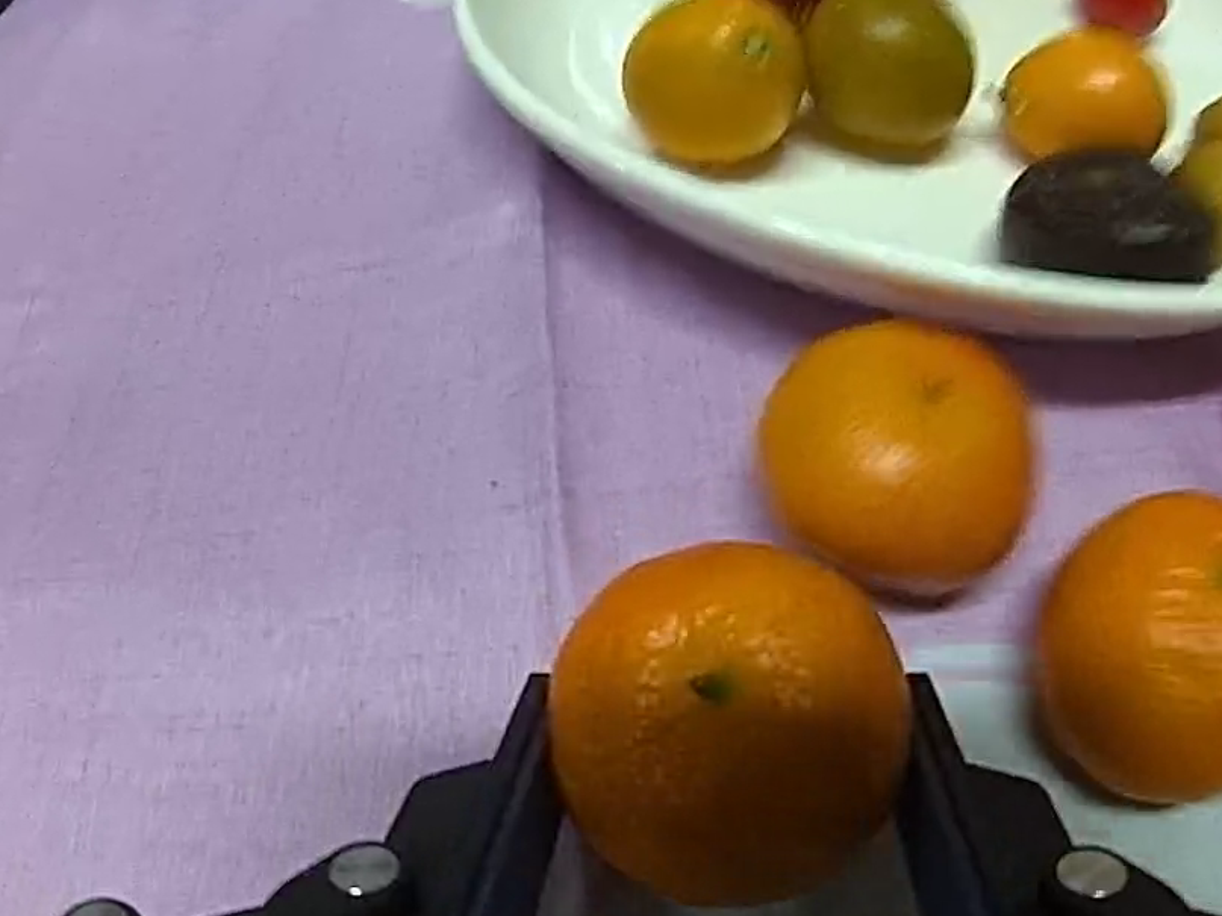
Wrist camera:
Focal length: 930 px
Before the grasp: does the clamped mandarin seen at x=730, y=722 fit within a 2 cm grip aperture? Reply YES or NO.
NO
What's the camera's distance to the clamped mandarin seen at x=730, y=722? Use a full sentence.
The depth at the clamped mandarin seen at x=730, y=722 is 9.4 cm.
